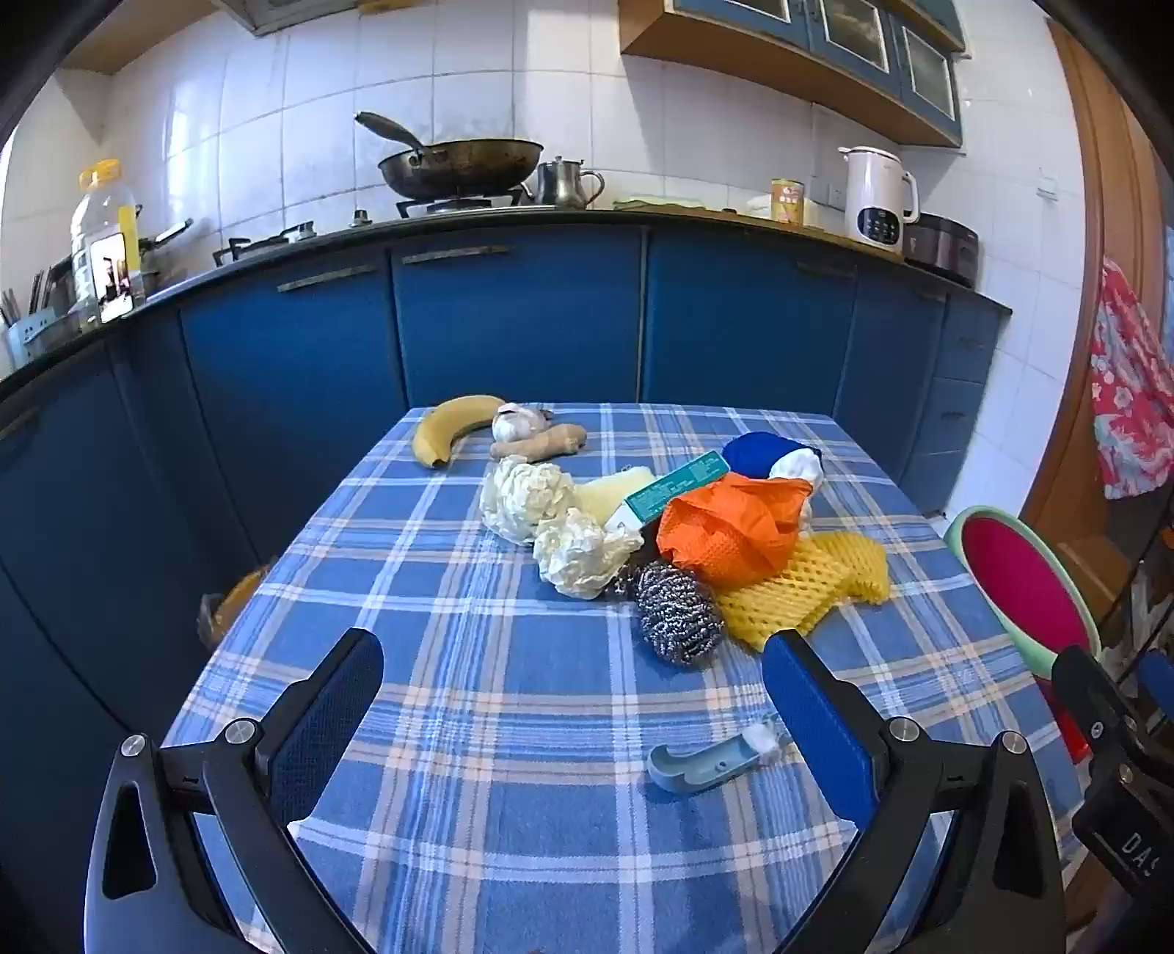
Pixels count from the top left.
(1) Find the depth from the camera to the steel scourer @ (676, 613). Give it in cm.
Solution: 21.7 cm
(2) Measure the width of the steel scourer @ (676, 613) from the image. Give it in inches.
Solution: 1.6 in
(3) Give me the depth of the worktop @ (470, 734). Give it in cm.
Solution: 19.2 cm
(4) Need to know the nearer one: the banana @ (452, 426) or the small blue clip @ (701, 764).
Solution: the small blue clip
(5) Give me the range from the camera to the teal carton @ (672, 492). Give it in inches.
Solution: 10.9 in
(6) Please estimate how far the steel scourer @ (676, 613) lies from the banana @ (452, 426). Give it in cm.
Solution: 32.2 cm
